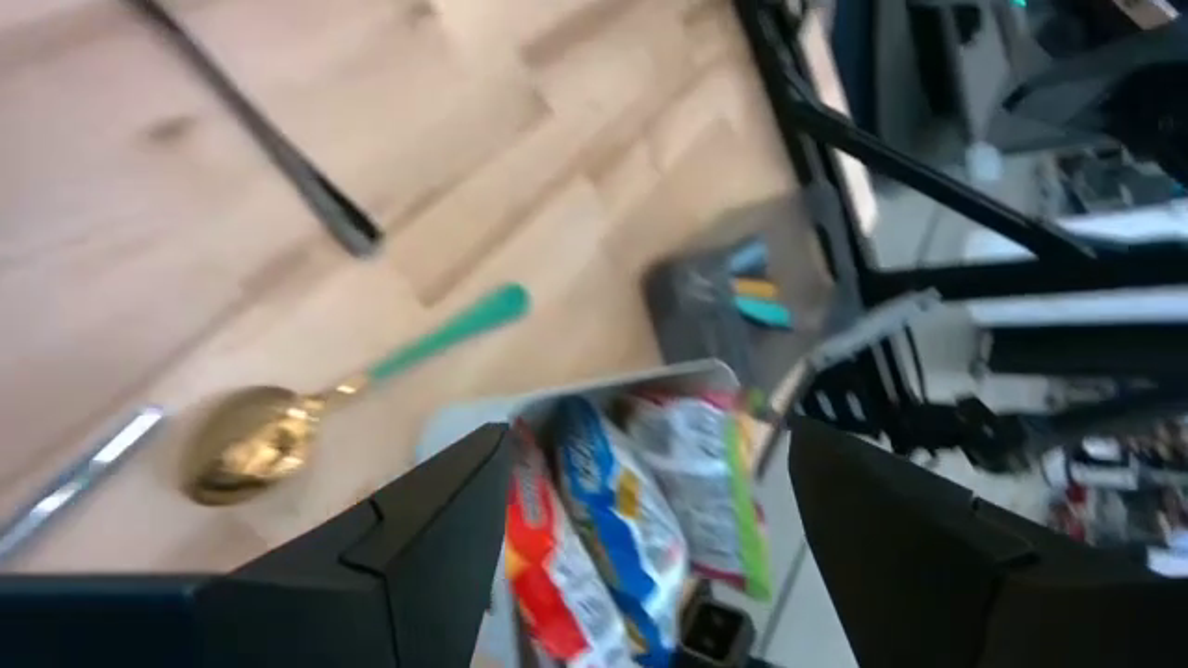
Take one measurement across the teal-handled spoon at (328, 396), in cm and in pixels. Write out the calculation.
Physical size: about 19.6 cm
Edges: (184, 477), (522, 290)
Size in pixels = sqrt((522 - 184)^2 + (477 - 290)^2) = 386 px
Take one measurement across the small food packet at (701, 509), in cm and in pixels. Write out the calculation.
Physical size: about 10.5 cm
Edges: (680, 396), (714, 580)
Size in pixels = sqrt((714 - 680)^2 + (580 - 396)^2) = 187 px
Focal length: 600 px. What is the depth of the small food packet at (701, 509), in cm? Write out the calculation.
Distance from the camera = focal length * physical size / size in pixels = 600 * 10.5 / 187 = 33.7 cm
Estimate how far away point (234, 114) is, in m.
0.256
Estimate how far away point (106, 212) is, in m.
0.225
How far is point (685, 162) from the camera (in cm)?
49.5
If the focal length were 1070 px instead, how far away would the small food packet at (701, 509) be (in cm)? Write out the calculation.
Distance from the camera = focal length * physical size / size in pixels = 1070 * 10.5 / 187 = 60.1 cm
